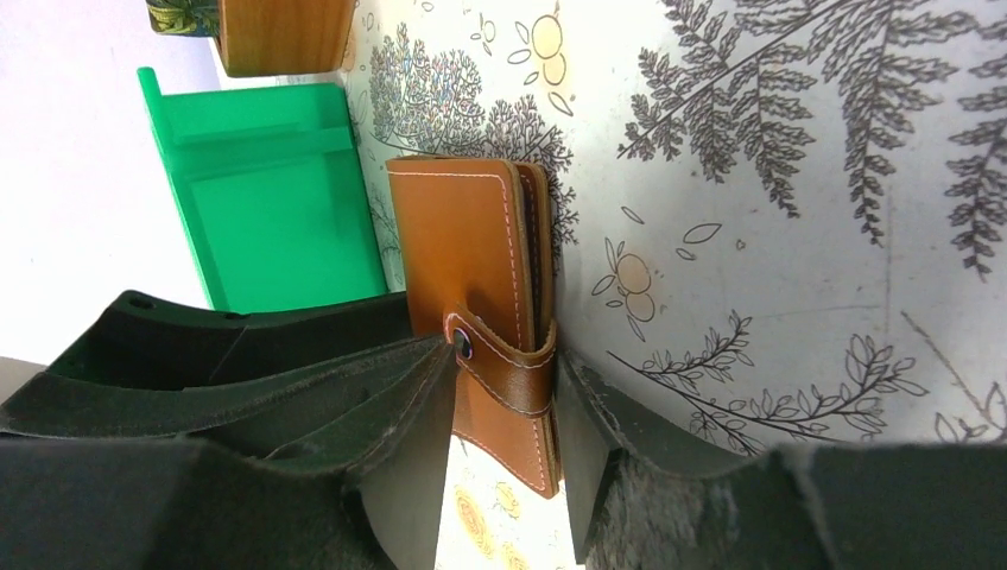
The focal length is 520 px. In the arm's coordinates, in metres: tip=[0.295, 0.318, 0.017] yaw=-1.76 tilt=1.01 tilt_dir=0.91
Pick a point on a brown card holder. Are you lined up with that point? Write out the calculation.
Brown card holder: at (473, 216)
Going straight down, the gripper lands at: (505, 354)
Offset right in the image ≈ -0.016 m
Offset up in the image ≈ 0.038 m
Image right, in the arm's axes = (cos(yaw), sin(yaw)) = (cos(-1.76), sin(-1.76)) = (-0.188, -0.982)
Image up, in the arm's axes = (-sin(yaw), cos(yaw)) = (0.982, -0.188)
Move = offset right · image right + offset up · image up = -0.016 · (-0.188, -0.982) + 0.038 · (0.982, -0.188) = (0.040, 0.009) m
Target = tip + move = (0.295, 0.318) + (0.040, 0.009) = (0.335, 0.327) m
Distance to move = √(0.040² + 0.009²) = 0.041 m
Lined up (within 0.02 m)? 0.041 ≥ 0.02, so no
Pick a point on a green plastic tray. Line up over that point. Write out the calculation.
Green plastic tray: at (257, 145)
Going straight down, the gripper lands at: (505, 354)
Offset right in the image ≈ -0.142 m
Offset up in the image ≈ 0.041 m
Image right, in the arm's axes = (cos(yaw), sin(yaw)) = (cos(-1.76), sin(-1.76)) = (-0.188, -0.982)
Image up, in the arm's axes = (-sin(yaw), cos(yaw)) = (0.982, -0.188)
Move = offset right · image right + offset up · image up = -0.142 · (-0.188, -0.982) + 0.041 · (0.982, -0.188) = (0.067, 0.132) m
Target = tip + move = (0.295, 0.318) + (0.067, 0.132) = (0.362, 0.450) m
Distance to move = √(0.067² + 0.132²) = 0.148 m
Already lined up (within 0.02 m)? 0.148 ≥ 0.02, so no
